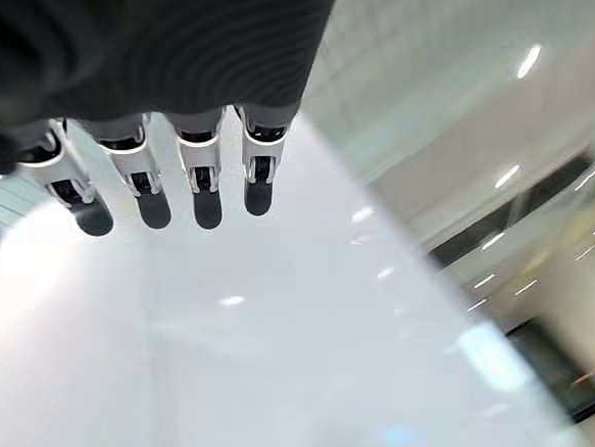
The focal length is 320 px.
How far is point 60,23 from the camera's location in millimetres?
45

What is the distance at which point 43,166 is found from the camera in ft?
0.298

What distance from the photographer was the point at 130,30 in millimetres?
51

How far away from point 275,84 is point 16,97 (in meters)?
0.047

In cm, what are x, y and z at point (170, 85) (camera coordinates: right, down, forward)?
(-2.5, -2.7, 6.3)

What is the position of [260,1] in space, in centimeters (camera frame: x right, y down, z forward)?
(-0.6, -3.7, 5.6)

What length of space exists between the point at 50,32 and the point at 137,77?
0.015 metres

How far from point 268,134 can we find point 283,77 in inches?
1.42

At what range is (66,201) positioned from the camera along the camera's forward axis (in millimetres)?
107

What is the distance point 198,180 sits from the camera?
0.134m

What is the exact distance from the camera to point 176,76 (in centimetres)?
6.1

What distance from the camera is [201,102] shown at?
0.070 m

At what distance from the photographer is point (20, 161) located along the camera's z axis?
8.6cm

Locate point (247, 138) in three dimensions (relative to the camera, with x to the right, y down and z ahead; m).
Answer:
(-0.018, -0.030, 0.115)

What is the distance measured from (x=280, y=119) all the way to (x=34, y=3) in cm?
5.7

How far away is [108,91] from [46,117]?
0.013 metres

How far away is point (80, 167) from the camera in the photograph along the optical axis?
103 mm
